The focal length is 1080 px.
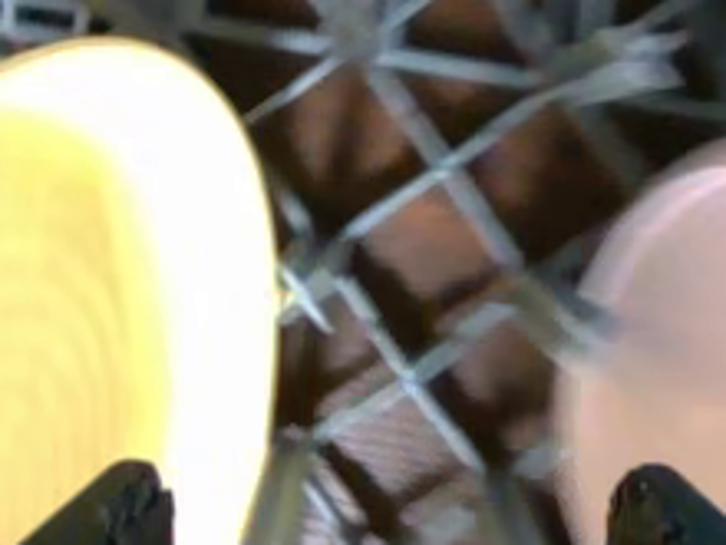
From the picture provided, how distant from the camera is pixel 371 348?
28.6cm

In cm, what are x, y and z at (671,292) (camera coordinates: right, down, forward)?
(6.2, 0.4, 21.5)

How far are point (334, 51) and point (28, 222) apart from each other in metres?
0.110

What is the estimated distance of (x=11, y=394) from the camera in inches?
7.73

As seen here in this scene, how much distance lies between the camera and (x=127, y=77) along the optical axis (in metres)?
0.179

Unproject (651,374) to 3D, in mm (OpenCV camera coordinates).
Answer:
(57, 20, 215)

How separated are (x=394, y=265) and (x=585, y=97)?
0.066 meters

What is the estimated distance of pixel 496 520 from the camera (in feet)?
0.956

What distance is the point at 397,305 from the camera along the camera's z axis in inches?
11.27

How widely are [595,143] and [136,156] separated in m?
0.126

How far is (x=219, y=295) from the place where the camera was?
232 mm

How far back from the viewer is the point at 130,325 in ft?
0.738

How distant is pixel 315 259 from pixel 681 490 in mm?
196

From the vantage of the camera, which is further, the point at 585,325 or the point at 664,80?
the point at 664,80

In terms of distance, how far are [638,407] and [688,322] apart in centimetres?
2.0

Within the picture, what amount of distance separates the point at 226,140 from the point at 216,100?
0.010m

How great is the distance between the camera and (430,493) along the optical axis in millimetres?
293

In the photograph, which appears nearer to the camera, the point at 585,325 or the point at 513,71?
the point at 585,325

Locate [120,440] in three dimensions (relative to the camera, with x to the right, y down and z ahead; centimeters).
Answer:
(-5.0, 3.4, 23.0)

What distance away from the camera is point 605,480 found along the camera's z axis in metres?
0.219
